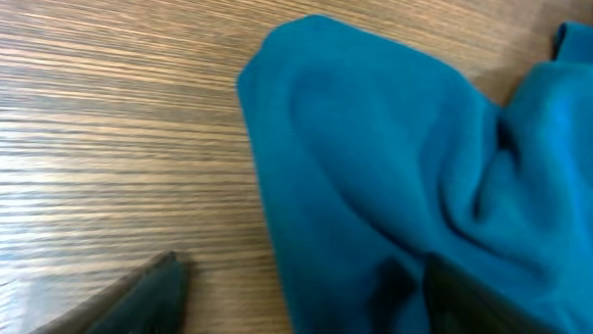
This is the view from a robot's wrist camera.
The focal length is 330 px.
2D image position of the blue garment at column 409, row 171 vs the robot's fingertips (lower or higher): higher
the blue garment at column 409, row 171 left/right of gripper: right
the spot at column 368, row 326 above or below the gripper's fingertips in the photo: below
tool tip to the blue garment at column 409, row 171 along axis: 36 mm
